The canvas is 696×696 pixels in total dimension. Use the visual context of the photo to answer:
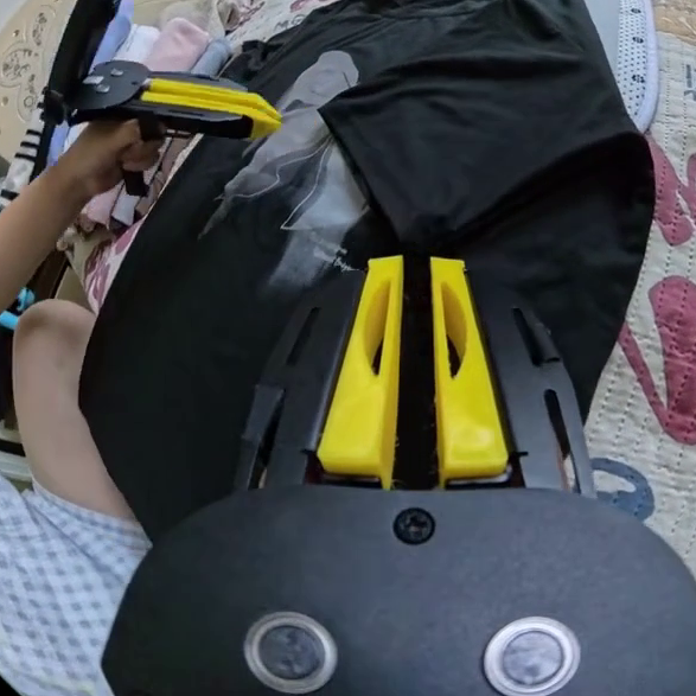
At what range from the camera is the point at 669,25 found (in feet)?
0.366

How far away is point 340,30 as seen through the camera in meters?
0.326

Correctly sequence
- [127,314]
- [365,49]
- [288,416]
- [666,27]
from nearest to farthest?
[288,416], [666,27], [365,49], [127,314]

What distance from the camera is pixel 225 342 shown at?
0.269 m

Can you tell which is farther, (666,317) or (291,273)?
(291,273)

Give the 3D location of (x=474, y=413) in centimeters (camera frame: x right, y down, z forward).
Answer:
(2.7, 1.5, 7.0)

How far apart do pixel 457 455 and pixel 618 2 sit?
44.5 centimetres

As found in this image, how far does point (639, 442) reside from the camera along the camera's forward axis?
137mm

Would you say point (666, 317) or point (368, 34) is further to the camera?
point (368, 34)

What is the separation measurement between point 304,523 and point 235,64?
0.689 m

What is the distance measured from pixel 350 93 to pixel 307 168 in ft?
0.279

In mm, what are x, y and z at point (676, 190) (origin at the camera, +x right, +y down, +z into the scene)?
(210, -91, 127)

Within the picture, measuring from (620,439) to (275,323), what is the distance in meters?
0.233

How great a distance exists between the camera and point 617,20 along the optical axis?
0.137m

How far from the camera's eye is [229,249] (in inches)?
11.70

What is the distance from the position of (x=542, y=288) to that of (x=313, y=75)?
0.374 meters

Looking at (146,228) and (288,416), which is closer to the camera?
(288,416)

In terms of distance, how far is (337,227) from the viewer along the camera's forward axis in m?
0.236

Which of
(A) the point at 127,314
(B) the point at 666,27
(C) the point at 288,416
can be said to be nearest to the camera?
(C) the point at 288,416

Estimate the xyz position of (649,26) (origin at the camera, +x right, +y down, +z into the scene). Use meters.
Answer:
(0.276, -0.293, 0.121)

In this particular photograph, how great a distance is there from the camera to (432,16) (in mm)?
245

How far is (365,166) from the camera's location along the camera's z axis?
0.219m

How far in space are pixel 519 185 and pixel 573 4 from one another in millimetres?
238
